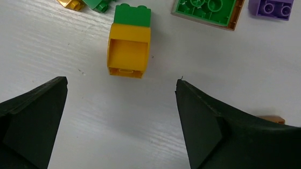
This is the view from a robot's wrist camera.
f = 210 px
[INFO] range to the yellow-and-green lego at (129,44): 17.1 centimetres
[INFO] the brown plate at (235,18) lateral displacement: Right by 10.8 centimetres
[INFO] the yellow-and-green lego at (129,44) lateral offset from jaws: Right by 0.6 centimetres
